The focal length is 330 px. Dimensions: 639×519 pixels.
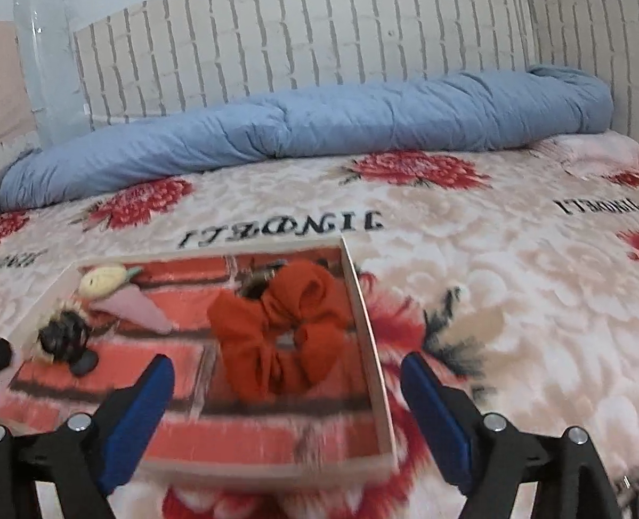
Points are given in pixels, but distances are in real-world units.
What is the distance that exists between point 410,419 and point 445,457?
0.13 m

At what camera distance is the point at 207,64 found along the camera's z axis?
0.94m

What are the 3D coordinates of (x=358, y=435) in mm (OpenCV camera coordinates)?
(26, 106, 178)

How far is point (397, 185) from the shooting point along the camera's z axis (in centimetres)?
52.3

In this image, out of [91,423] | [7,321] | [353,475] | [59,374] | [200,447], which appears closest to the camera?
[91,423]

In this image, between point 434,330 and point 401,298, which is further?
point 401,298

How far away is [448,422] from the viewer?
0.246 feet

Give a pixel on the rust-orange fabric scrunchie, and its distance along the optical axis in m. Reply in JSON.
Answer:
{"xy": [284, 331], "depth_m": 0.211}

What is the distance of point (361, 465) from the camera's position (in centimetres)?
13.3

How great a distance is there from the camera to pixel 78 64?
2.777 ft

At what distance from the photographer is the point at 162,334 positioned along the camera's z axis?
0.26 meters

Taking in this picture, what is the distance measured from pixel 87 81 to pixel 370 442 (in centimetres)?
141.4

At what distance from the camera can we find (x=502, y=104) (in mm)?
656

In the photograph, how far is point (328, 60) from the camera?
97.4cm

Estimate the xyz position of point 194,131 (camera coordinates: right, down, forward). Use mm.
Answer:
(-286, -302, 690)

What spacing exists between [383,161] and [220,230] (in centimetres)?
39.3

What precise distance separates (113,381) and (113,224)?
15.82 inches

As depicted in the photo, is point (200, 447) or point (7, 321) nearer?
point (200, 447)
